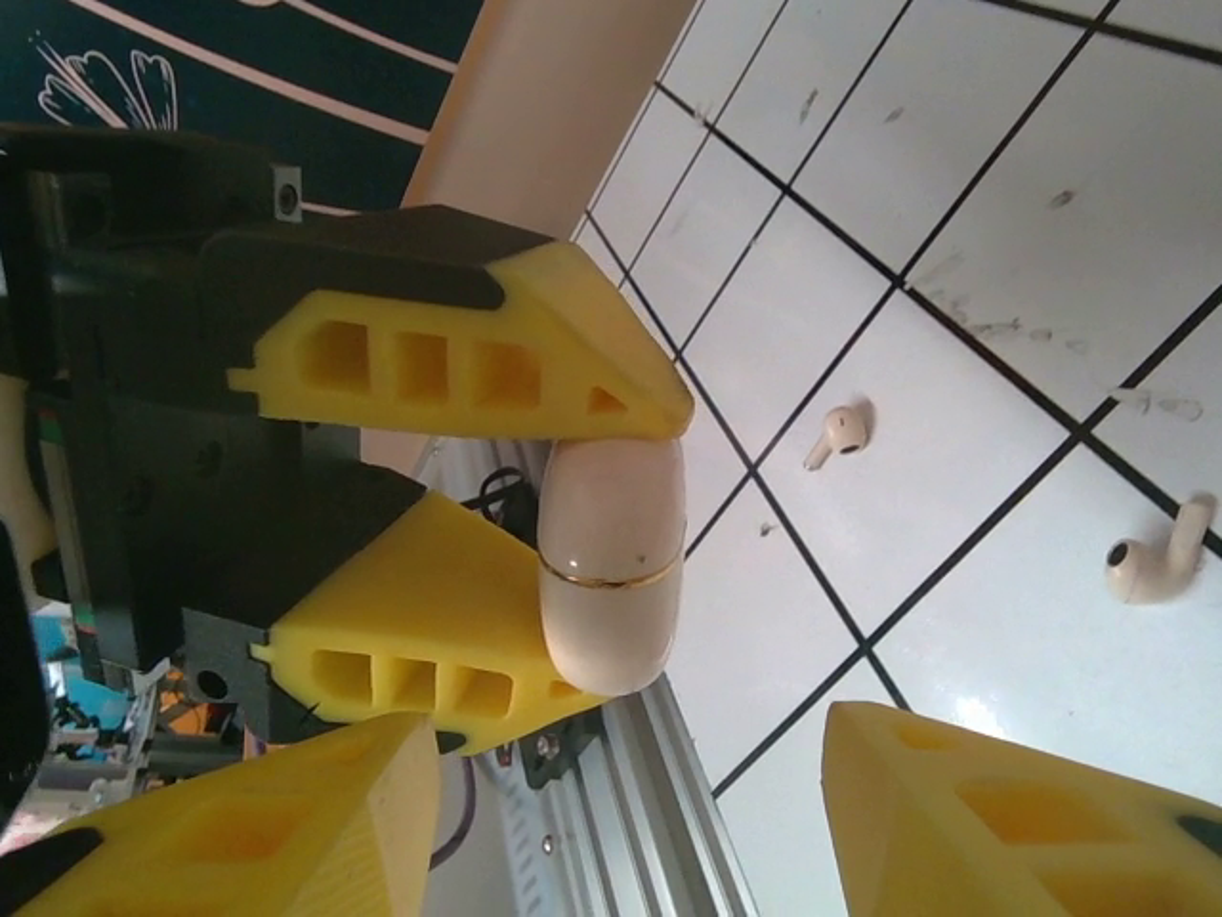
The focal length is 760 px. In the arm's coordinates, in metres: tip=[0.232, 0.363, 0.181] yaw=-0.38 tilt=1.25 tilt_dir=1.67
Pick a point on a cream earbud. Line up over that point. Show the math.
Cream earbud: pixel (1142, 574)
Going straight down, the gripper lands at: (1208, 816)
Gap right in the picture ≈ 0.010 m, ignoring height (the point only appears left of the landing spot because of the viewpoint)
Gap up in the picture ≈ 0.055 m
Picture right, in the arm's axes = (cos(yaw), sin(yaw)) = (cos(-0.38), sin(-0.38)) = (0.929, -0.371)
Picture up, in the arm's axes = (-sin(yaw), cos(yaw)) = (0.371, 0.929)
Move = gap right · picture right + gap up · picture up = 0.010 · (0.929, -0.371) + 0.055 · (0.371, 0.929) = (0.030, 0.047) m
New position = tip + move = (0.232, 0.363) + (0.030, 0.047) = (0.262, 0.410) m
Length of the move = √(0.030² + 0.047²) = 0.056 m
Lined up already (within 0.02 m)? 0.056 ≥ 0.02, so no
